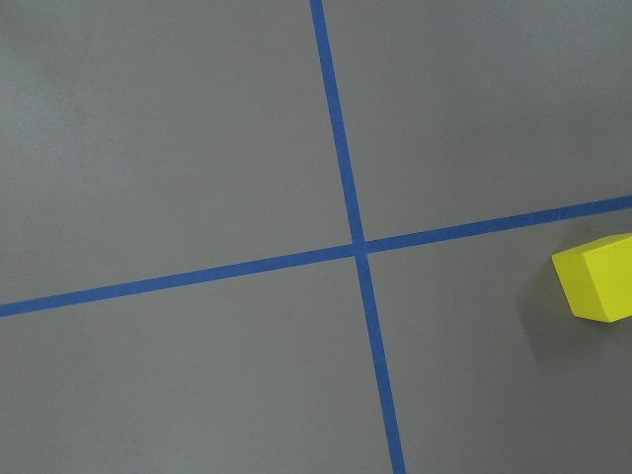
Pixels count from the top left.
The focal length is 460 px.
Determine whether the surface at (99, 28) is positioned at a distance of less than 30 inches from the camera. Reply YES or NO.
YES

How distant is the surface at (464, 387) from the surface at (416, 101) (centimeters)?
23.4

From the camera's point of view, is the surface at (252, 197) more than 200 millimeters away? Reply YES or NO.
YES

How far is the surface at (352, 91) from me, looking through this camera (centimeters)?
38.0

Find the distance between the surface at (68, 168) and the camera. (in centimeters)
38.7

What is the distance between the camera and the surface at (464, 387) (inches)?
14.3

